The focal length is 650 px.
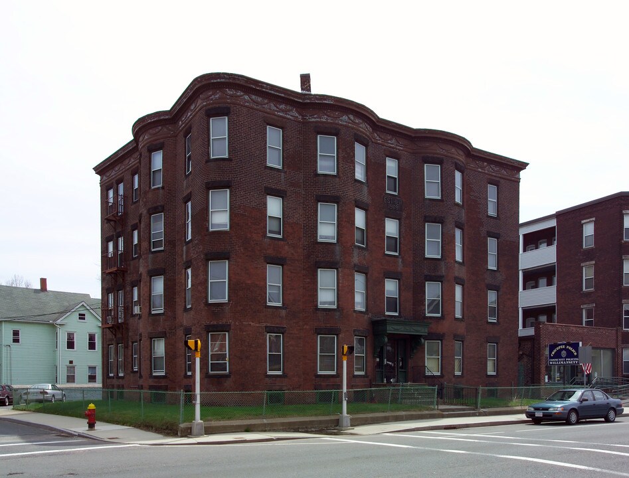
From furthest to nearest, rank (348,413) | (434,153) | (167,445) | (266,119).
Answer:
(434,153), (266,119), (348,413), (167,445)

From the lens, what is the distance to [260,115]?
29656mm

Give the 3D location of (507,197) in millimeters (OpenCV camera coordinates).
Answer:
(11951, -2567, 40406)

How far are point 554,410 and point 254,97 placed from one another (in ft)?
59.6

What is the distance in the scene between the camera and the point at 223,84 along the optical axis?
28828mm

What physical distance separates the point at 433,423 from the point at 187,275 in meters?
13.2

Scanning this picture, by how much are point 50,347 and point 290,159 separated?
40.8 meters

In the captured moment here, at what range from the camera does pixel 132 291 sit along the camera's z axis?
3669 centimetres

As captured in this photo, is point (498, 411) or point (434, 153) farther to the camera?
point (434, 153)

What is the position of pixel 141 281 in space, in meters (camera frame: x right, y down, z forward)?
(-9.21, 2.24, 34.72)

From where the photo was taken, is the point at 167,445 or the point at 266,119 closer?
the point at 167,445

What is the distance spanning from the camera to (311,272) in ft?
99.7

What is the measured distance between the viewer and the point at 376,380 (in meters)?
32.2

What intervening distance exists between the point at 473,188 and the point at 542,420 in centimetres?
1674

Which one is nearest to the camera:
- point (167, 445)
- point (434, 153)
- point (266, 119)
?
point (167, 445)

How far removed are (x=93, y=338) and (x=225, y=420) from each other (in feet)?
149

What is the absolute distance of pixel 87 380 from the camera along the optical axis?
202 ft

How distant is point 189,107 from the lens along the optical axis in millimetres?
31328

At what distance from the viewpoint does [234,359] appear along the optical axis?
27719 millimetres

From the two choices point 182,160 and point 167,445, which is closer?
point 167,445

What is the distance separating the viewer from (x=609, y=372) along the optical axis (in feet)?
144

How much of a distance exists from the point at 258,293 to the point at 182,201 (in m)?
6.69

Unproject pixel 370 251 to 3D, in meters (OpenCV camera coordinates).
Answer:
(2.82, 0.61, 32.66)
